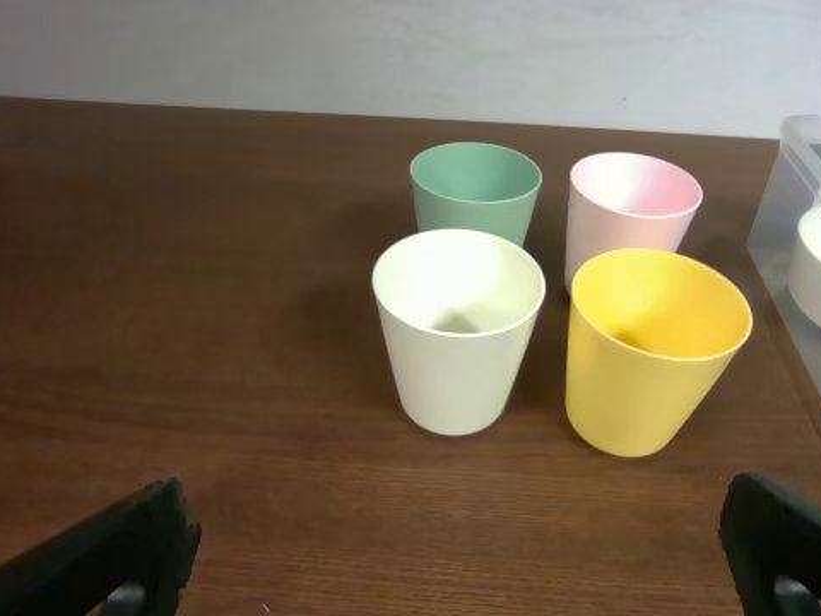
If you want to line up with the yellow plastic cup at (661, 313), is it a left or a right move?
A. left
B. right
B.
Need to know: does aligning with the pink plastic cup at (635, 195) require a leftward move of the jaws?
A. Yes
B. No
B.
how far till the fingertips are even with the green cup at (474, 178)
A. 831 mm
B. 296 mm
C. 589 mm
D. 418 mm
B.
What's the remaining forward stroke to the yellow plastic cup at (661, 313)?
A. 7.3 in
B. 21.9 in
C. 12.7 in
A.
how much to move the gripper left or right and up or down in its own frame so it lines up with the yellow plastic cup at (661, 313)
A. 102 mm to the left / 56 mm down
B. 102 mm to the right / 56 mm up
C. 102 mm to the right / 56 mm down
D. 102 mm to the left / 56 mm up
C.
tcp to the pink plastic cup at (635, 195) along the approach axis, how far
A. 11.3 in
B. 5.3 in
A.
